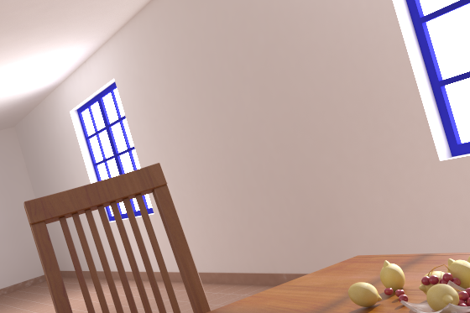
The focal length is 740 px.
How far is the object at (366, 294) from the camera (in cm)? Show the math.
Endpoints: (348, 296), (380, 296)
Physical size ≈ 4.9 cm
Size in pixels = 380 - 348 = 32 px
Distance = focal length * physical size / size in pixels = 740 * 4.9 / 32 = 113.3 cm
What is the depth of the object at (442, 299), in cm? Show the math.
Endpoints: (426, 297), (458, 297)
Physical size ≈ 4.2 cm
Size in pixels = 458 - 426 = 32 px
Distance = focal length * physical size / size in pixels = 740 * 4.2 / 32 = 97.1 cm
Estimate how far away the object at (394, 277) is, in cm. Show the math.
Endpoints: (393, 263), (393, 290)
Physical size ≈ 4.5 cm
Size in pixels = 290 - 263 = 27 px
Distance = focal length * physical size / size in pixels = 740 * 4.5 / 27 = 123.3 cm
